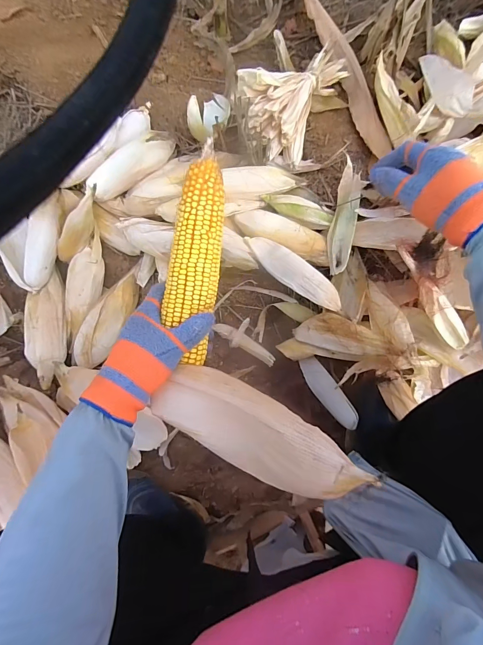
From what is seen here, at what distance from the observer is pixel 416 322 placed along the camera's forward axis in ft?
2.281

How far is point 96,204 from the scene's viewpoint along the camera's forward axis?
2.348ft

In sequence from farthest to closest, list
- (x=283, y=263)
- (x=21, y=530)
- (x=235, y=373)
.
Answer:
(x=235, y=373)
(x=283, y=263)
(x=21, y=530)

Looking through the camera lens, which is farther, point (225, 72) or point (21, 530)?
point (225, 72)

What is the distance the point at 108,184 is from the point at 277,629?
76.0 centimetres

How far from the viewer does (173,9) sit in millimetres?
819

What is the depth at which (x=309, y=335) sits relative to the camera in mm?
665

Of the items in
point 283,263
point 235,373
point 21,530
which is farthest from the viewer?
point 235,373

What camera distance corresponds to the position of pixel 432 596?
0.619ft

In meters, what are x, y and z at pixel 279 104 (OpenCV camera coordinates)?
(0.078, -0.448, 0.642)

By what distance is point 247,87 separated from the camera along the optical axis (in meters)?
0.636

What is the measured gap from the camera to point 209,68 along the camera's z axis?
79.0 centimetres

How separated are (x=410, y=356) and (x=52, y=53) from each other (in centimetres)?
107.1

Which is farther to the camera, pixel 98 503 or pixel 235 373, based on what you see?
pixel 235 373

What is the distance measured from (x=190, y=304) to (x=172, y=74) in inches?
29.91

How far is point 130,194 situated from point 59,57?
16.34 inches

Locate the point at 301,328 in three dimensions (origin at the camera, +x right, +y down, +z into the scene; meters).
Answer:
(0.129, 0.011, 0.672)

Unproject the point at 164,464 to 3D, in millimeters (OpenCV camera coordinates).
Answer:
(-163, 300, 677)

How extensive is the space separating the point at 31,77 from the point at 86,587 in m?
1.011

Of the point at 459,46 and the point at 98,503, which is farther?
the point at 459,46

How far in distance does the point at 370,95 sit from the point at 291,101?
0.679 feet

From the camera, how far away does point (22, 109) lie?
2.481ft

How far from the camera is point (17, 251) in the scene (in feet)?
2.237
